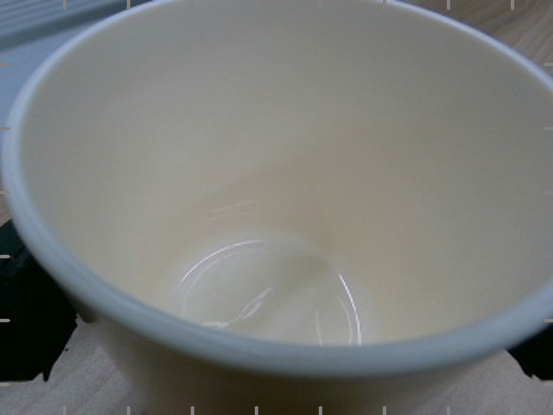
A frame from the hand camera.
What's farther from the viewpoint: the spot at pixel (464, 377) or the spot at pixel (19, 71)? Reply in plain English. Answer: That would be the spot at pixel (19, 71).
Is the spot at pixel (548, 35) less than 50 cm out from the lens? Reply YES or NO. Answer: YES
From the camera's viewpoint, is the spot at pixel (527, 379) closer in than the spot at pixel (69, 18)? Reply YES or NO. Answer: YES
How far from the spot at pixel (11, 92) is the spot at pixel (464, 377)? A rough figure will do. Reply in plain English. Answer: That's roughly 23 cm.
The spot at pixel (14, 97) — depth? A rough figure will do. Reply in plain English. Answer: The camera is 17 cm from the spot at pixel (14, 97).
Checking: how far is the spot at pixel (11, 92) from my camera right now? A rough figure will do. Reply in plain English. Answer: Roughly 17 cm.
